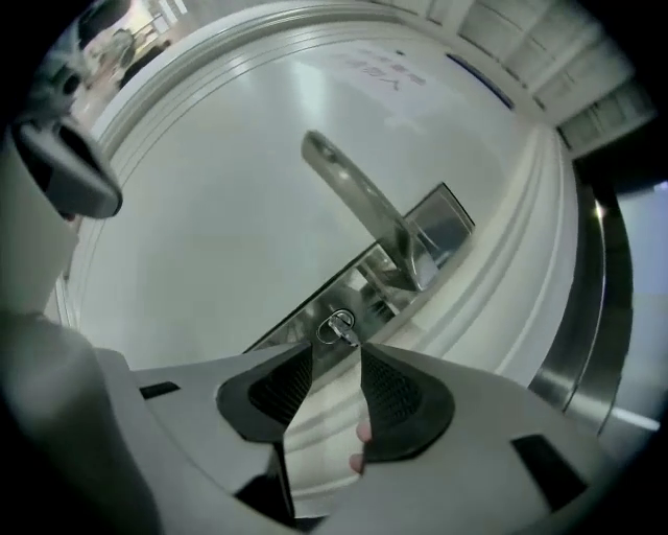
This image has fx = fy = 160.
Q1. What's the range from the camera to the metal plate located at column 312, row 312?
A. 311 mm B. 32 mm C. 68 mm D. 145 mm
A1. D.

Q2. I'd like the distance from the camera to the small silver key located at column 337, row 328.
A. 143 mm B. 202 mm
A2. A.

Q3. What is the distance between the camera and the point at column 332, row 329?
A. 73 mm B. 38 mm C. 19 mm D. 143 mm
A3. D.

